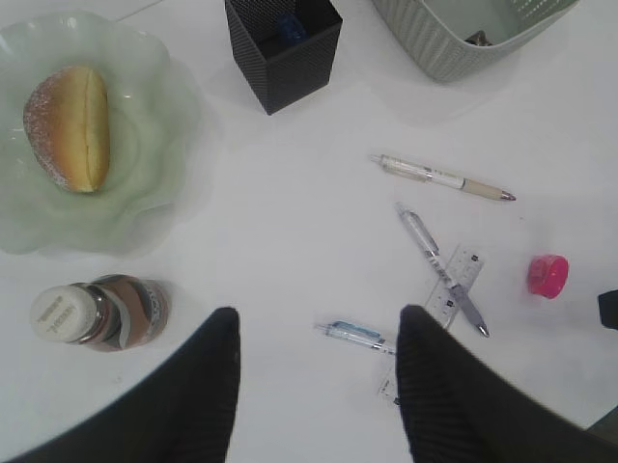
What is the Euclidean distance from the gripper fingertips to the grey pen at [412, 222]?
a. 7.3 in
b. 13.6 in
b
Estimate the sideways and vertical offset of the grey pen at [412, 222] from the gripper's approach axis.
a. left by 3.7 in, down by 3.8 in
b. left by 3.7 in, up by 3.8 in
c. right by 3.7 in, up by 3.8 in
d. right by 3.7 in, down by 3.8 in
d
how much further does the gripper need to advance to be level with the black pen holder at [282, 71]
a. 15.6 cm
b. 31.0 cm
b
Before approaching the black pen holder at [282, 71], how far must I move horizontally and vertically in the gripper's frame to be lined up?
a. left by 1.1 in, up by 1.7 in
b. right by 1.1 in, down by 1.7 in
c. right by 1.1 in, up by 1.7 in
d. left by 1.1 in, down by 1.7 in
a
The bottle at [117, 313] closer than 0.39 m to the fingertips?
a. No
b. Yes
b
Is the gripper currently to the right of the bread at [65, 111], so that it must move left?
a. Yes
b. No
a
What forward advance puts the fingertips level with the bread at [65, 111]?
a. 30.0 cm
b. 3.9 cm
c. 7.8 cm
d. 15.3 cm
a
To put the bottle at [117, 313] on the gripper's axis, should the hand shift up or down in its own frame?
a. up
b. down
b
